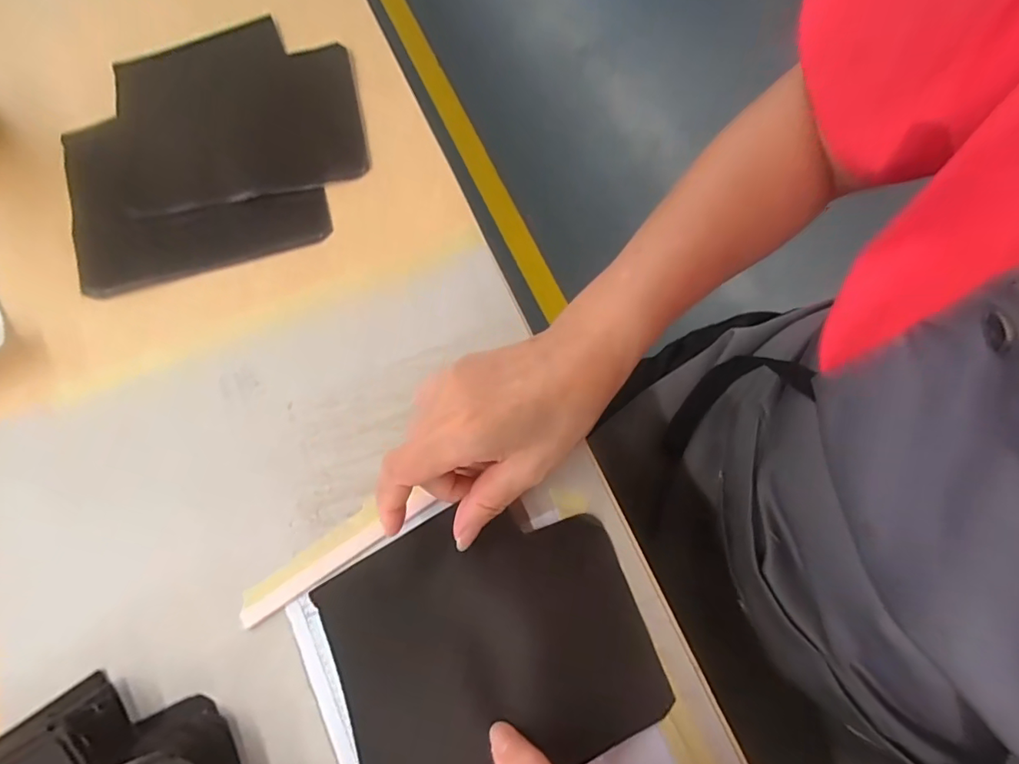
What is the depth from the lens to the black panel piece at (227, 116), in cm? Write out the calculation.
Edge pixels: (117, 132), (357, 89)
Real size across the view ≈ 17.8 cm
Size in pixels = √((357 − 117)² + (132 − 89)²) = 244 px
Focal length ≈ 540 px
Distance from the camera = focal length × real size / size in pixels = 540 × 17.8 / 244 = 39.4 cm
